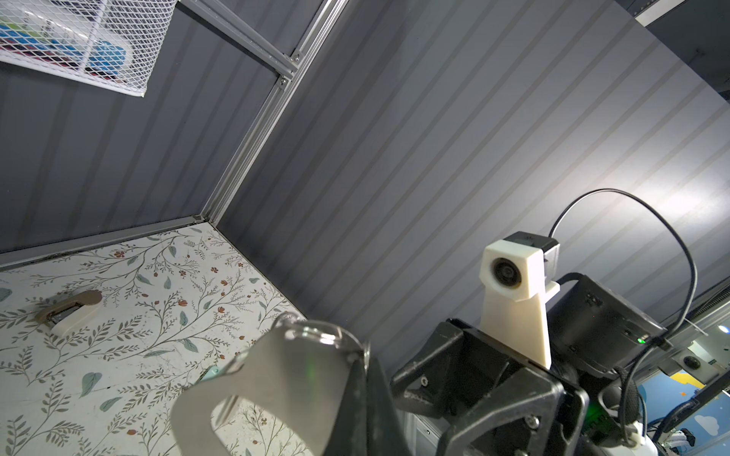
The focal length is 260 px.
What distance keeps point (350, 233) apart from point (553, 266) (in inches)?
21.54

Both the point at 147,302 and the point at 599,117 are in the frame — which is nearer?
the point at 147,302

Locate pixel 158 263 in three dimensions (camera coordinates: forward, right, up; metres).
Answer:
(0.539, -0.436, -0.070)

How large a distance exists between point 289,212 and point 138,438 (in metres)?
0.498

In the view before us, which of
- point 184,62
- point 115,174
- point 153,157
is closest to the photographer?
point 184,62

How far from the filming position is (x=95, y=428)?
328 millimetres

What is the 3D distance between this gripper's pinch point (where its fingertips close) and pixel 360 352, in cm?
0.8

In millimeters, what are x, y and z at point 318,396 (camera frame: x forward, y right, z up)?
(103, -19, -64)

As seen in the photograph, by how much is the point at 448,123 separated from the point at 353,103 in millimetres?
230

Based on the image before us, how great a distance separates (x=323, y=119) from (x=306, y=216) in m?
0.245

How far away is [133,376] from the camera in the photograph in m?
0.388

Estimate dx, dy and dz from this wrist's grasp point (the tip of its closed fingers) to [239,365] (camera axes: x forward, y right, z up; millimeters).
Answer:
(16, -53, -4)

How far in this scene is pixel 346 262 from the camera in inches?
28.13

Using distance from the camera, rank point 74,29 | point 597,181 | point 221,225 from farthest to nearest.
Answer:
1. point 221,225
2. point 597,181
3. point 74,29

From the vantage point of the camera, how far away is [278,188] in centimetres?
72.0

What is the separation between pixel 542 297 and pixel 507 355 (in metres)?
0.045

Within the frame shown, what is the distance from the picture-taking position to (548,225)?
1.908 ft

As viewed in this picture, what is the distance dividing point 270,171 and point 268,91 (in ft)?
0.624

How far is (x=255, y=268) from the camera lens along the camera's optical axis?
782mm

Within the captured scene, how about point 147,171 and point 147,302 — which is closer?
point 147,302

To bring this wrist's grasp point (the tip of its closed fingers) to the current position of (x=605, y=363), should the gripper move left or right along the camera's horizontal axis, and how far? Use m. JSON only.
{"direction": "right", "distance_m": 0.190}

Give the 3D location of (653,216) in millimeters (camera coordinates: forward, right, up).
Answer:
(535, 603, 23)

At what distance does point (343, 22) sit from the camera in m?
0.598

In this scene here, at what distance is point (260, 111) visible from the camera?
26.01 inches

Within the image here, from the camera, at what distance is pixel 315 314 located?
2.536ft

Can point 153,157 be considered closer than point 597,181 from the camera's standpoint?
Yes

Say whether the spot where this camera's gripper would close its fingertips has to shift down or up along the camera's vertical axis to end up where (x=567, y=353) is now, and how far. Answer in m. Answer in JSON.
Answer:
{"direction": "down", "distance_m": 0.046}
